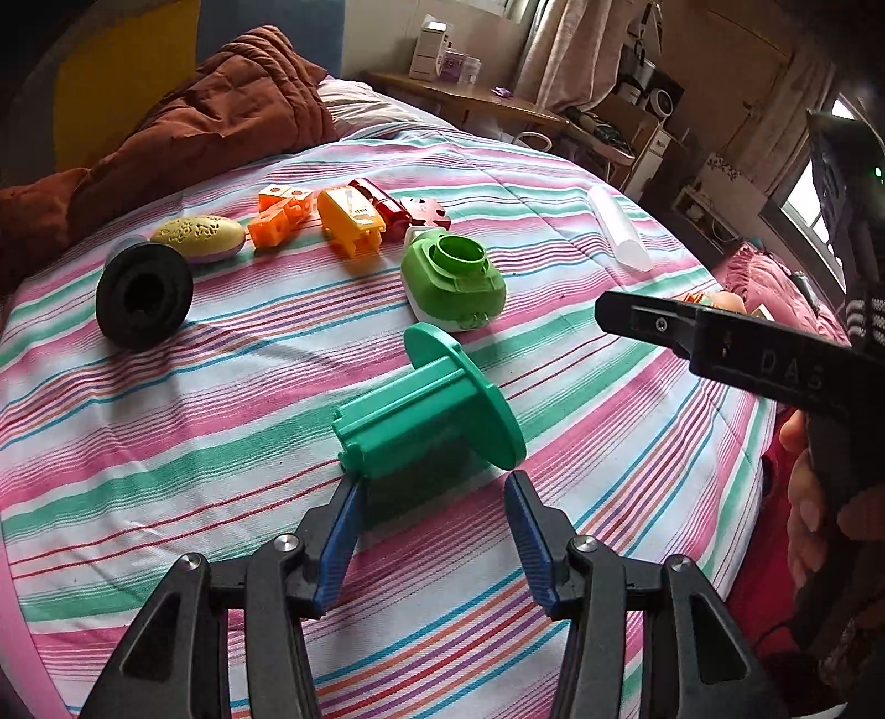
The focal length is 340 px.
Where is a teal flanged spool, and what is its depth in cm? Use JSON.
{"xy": [426, 410], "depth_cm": 11.8}
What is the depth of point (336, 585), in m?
0.076
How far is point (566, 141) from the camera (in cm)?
124.1
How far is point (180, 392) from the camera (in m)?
0.129
